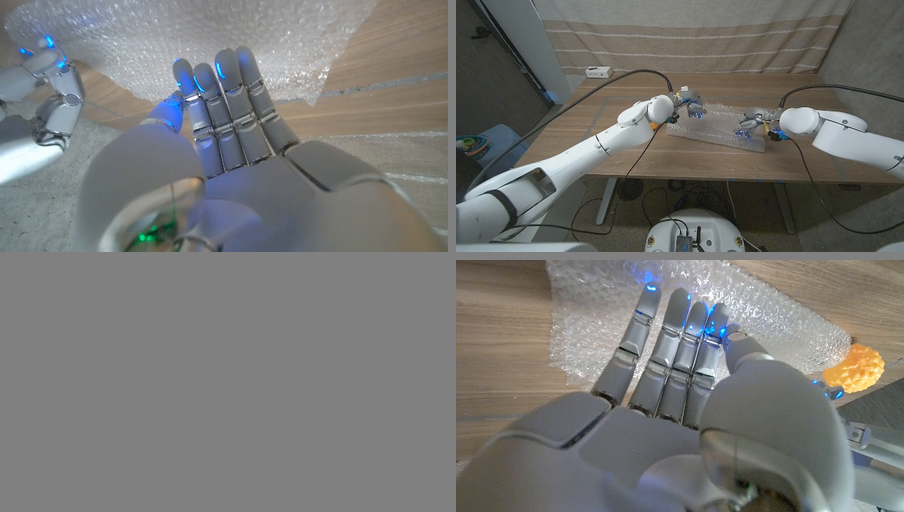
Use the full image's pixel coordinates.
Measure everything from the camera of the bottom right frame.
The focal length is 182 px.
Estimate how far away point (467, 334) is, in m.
0.19
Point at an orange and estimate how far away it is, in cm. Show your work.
Location: (854, 369)
Endpoints: (844, 359), (869, 386)
Span in the image = sqrt((869 - 844)^2 + (386 - 359)^2) = 37 px
Actual span ≈ 6.7 cm
Depth = focal length * actual span / span in the image = 182 * 6.7 / 37 = 33.0 cm
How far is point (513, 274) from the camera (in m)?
0.16
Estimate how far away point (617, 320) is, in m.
0.21
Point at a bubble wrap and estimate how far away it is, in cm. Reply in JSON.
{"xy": [594, 312], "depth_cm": 20.0}
